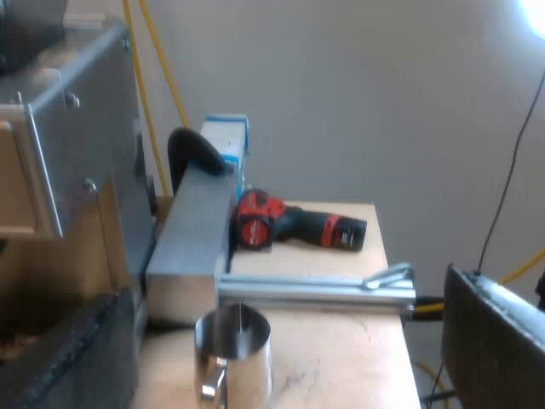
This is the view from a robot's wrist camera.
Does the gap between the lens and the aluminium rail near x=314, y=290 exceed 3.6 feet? No
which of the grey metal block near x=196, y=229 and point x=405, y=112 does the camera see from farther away point x=405, y=112
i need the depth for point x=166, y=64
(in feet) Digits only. 4.2
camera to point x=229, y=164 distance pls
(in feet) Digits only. 2.6
